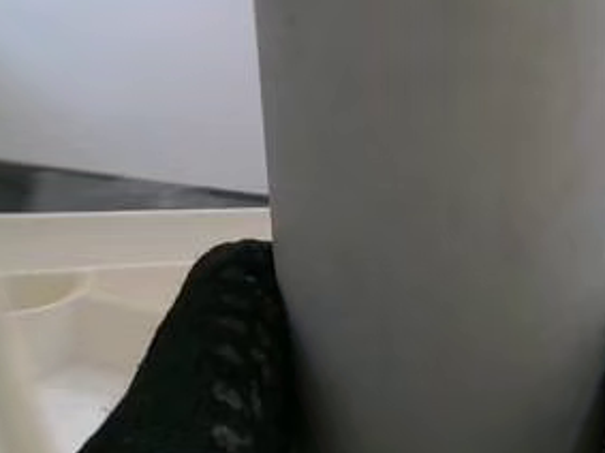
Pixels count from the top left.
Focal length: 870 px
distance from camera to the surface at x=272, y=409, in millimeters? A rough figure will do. 75
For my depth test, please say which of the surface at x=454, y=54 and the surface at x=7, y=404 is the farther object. surface at x=7, y=404
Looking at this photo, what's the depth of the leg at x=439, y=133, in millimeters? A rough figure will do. 67
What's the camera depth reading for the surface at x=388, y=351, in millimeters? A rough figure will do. 74
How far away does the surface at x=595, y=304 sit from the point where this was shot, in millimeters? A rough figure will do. 75
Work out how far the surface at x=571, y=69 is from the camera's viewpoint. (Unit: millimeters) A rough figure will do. 66
